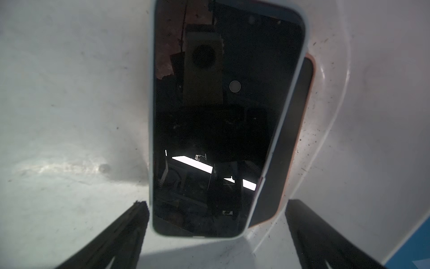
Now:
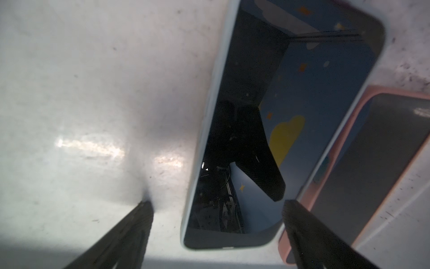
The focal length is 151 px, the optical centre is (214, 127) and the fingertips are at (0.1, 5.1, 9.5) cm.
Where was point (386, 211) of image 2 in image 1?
[301, 167]
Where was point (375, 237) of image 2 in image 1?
[297, 192]
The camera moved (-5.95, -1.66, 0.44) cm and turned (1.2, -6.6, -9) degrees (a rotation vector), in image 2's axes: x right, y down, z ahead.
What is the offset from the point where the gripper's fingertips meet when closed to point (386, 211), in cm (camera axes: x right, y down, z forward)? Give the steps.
Match in image 1: (301, 167)
Lens distortion: small
Corrected for the turn = (301, 167) rotated by (-1.2, 6.6, 9) degrees = (318, 189)
Disparity in x = 318 - 386 = -68 px
Pixels from centre = 318 - 214 = 104 px
Depth = (focal length * move right - pixels from centre * move ahead) / disparity = (151 * (-5.95) - 104 * 0.44) / (-68) = (-898.45 - 45.76) / (-68) = -944.21 / (-68) = 13.9 cm
Right of the camera ~ 15.9 cm
Down from the camera ~ 7.2 cm
From the fingertips = (right, down, depth) - fingertips = (15.9, 7.2, 13.9) - (0.1, 5.1, 9.5) = (15.8, 2.1, 4.4) cm
If I closed now, would that point be between the fingertips? no
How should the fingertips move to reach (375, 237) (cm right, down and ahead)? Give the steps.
Match in image 1: (297, 192)
Lens distortion: small
Corrected for the turn = (297, 192) rotated by (-1.2, 6.6, 9) degrees = (309, 215)
Disparity in x = 309 - 375 = -66 px
Pixels from centre = 309 - 214 = 95 px
Depth = (focal length * move right - pixels from centre * move ahead) / disparity = (151 * (-5.95) - 95 * 0.44) / (-66) = (-898.45 - 41.8) / (-66) = -940.25 / (-66) = 14.2 cm
Right of the camera ~ 15.1 cm
Down from the camera ~ 9.6 cm
From the fingertips = (right, down, depth) - fingertips = (15.1, 9.6, 14.2) - (0.1, 5.1, 9.5) = (15.0, 4.5, 4.7) cm
If I closed now, would that point be between the fingertips? no
